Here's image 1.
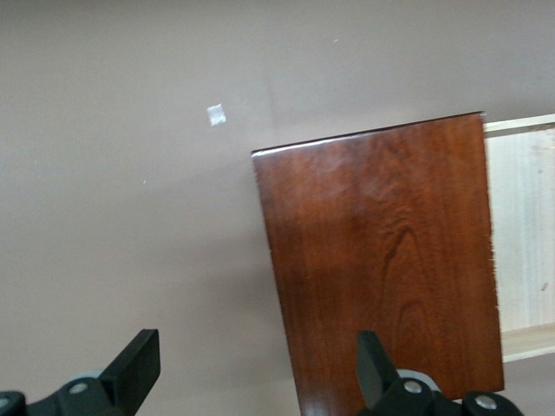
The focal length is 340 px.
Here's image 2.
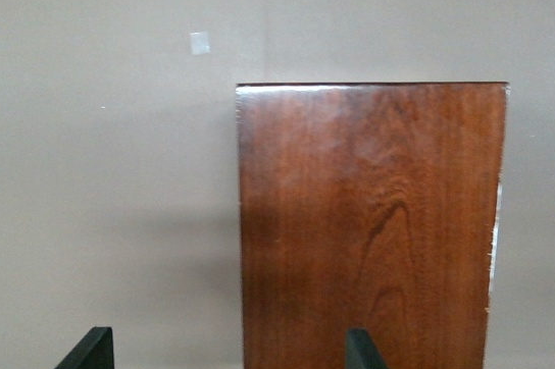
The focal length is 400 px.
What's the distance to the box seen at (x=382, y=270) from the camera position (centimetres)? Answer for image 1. ~38.5 centimetres
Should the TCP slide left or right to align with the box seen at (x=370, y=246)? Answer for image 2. Right
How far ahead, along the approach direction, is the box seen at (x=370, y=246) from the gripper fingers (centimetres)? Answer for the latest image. ~22.8 centimetres
